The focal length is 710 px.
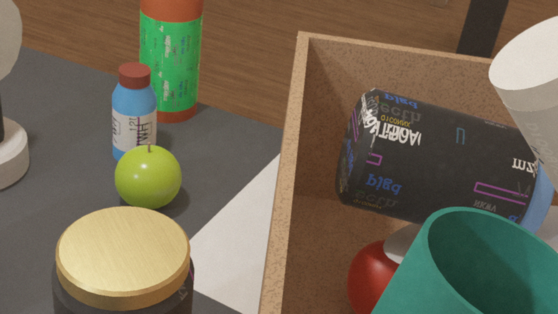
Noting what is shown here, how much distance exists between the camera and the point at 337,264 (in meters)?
0.615

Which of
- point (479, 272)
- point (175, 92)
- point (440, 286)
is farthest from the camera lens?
point (175, 92)

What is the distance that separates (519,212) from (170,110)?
40.6 cm

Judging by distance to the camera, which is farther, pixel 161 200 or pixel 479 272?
pixel 161 200

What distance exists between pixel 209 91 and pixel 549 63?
83.33 inches

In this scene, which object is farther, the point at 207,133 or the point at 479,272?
the point at 207,133

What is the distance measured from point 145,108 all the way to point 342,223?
216 millimetres

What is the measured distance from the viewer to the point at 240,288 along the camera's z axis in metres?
0.581

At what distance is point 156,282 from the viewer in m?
0.391

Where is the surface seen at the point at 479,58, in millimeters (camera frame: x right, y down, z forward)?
(172, -84, 604)

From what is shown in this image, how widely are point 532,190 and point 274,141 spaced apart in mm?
335

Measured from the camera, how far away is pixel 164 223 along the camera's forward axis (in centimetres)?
43.3

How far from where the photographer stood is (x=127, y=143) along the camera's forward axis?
2.261ft

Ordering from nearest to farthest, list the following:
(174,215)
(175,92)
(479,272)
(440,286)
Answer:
(440,286) → (479,272) → (174,215) → (175,92)

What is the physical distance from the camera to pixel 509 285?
366mm

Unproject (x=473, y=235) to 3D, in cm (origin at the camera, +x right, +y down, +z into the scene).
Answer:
(10.0, 4.0, 36.1)

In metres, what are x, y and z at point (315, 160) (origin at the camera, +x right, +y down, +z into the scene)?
(0.034, 0.003, 0.666)

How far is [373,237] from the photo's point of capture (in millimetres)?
651

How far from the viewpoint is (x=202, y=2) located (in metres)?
0.722

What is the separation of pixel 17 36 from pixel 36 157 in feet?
0.441

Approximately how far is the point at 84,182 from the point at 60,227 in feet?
0.220

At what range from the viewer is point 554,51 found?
0.370 m

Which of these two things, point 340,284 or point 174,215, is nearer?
point 340,284
